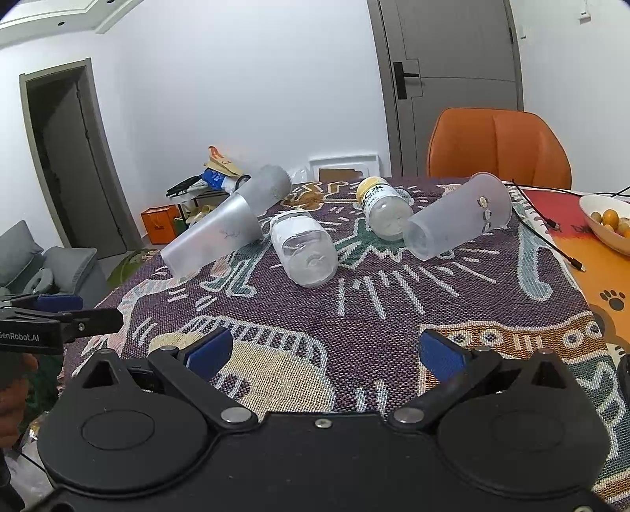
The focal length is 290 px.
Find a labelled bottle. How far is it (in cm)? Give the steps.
Position in the image: (305, 252)
Edges: (279, 259), (330, 235)
Span in the image = sqrt((330 - 279)^2 + (259 - 235)^2) = 56 px
Real span: about 6.3 cm
Depth = focal length * real span / span in the image = 290 * 6.3 / 56 = 32.6 cm
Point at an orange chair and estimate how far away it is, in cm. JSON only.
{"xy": [498, 147], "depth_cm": 73.9}
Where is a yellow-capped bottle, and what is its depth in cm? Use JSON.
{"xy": [382, 206], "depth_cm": 38.5}
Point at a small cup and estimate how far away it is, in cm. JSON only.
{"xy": [459, 214], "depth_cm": 32.8}
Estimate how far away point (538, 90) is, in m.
1.030
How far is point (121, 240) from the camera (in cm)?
250.1
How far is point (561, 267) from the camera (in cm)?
26.7
